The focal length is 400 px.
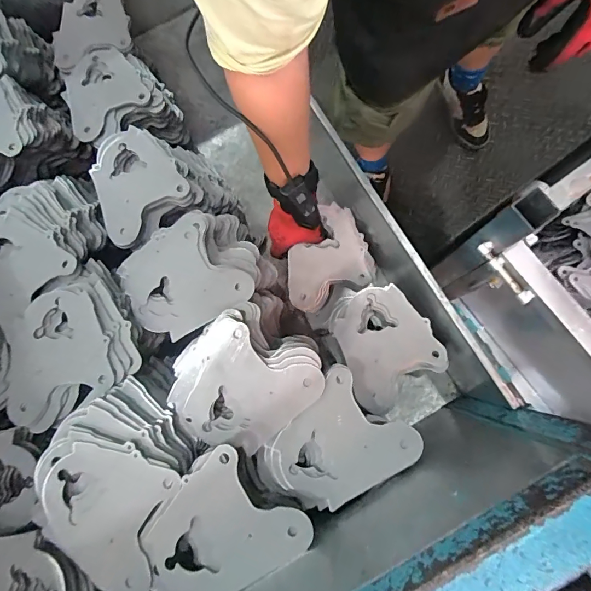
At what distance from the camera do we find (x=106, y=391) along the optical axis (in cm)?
49.6

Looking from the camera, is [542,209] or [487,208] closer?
[542,209]

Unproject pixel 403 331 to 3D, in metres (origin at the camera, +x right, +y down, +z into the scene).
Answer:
(0.145, 0.047, 0.546)

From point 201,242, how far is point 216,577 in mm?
380

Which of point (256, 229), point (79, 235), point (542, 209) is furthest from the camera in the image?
point (256, 229)

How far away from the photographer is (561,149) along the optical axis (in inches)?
45.44

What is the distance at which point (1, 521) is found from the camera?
1.631 ft

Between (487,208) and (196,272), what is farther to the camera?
(487,208)

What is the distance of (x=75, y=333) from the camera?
515mm

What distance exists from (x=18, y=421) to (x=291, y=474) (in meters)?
0.345

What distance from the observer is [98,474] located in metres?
0.463

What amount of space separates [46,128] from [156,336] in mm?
364

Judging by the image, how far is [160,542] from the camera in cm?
44.3

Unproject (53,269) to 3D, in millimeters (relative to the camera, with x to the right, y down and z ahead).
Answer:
(-318, -35, 535)

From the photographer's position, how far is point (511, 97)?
121.0 centimetres

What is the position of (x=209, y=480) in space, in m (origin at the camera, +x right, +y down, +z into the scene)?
(-0.091, 0.196, 0.443)

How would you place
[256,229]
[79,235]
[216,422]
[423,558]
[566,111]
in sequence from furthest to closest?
[566,111]
[256,229]
[79,235]
[216,422]
[423,558]

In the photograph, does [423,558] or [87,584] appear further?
[87,584]

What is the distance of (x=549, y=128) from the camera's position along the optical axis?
46.10 inches

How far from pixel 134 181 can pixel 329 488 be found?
1.610ft

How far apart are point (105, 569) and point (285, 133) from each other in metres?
0.516

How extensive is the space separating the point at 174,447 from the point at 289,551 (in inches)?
6.58

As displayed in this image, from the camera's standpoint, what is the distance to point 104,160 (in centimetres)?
60.3
